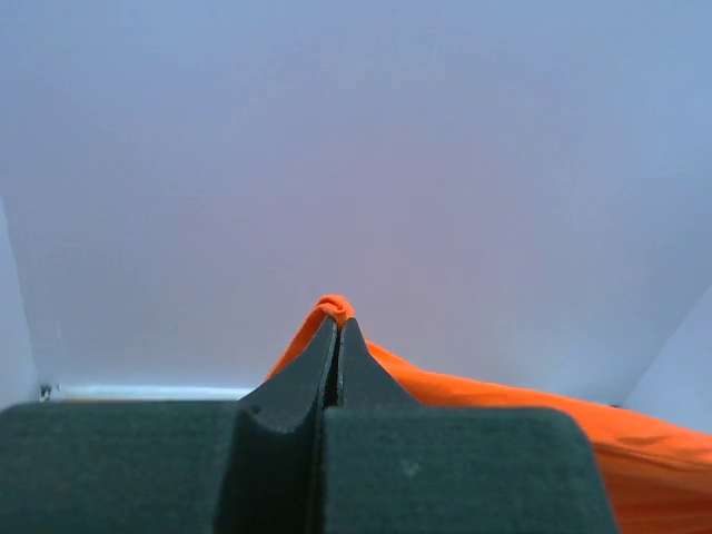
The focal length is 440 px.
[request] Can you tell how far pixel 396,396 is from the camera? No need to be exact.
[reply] 0.08 metres
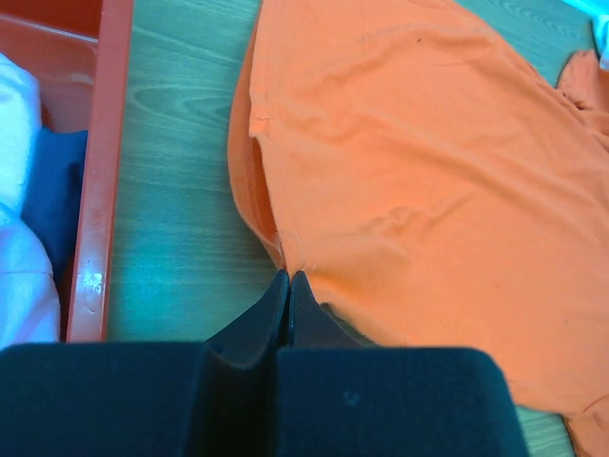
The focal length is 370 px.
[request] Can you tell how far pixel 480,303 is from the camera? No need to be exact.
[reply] 0.33 metres
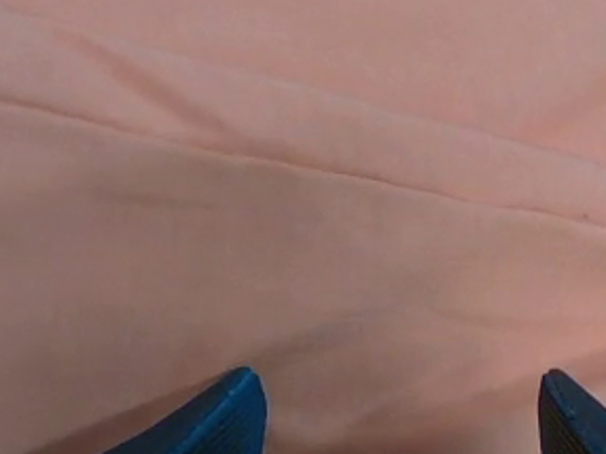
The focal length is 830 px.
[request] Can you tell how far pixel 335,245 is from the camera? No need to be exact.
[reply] 0.17 metres
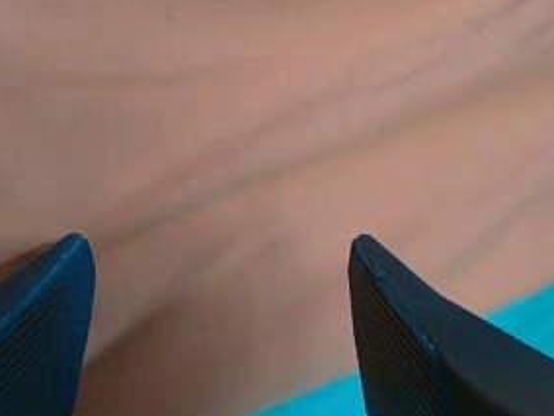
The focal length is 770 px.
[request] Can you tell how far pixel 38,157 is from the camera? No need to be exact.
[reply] 0.15 metres
